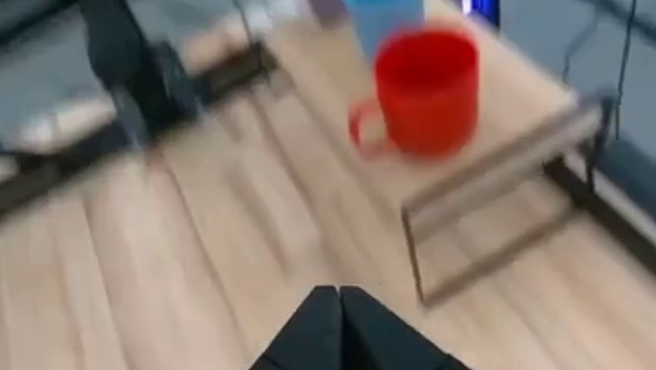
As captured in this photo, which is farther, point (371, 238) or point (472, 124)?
point (371, 238)

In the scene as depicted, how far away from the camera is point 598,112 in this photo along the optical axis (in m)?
0.52

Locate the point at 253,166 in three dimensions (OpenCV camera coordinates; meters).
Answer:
(-0.106, -0.026, 0.794)

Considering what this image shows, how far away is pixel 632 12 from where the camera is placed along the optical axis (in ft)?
6.80

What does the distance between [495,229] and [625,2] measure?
1851 mm

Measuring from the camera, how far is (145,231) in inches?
30.03

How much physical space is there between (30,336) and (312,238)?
0.39 metres

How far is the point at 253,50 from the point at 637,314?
0.67m

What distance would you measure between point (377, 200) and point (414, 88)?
0.22m

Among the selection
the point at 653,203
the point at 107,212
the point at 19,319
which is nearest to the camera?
the point at 653,203

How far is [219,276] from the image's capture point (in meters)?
0.69

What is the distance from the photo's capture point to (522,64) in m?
0.60

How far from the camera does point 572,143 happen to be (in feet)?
1.69

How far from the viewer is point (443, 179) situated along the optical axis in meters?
0.52

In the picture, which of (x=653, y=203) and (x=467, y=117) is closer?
(x=467, y=117)

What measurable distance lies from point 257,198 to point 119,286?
21.5cm

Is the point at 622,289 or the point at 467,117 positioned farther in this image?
the point at 622,289

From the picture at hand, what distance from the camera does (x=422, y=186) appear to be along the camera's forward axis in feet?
1.72

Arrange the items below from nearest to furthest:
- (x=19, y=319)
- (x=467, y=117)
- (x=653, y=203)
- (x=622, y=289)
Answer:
(x=467, y=117)
(x=622, y=289)
(x=653, y=203)
(x=19, y=319)

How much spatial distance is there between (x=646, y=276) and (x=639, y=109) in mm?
1446

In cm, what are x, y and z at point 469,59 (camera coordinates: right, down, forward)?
(11.9, -10.6, 48.9)

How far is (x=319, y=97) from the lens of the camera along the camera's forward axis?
63.4 cm

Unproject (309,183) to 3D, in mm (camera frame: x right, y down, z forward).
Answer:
(-27, -1, 754)
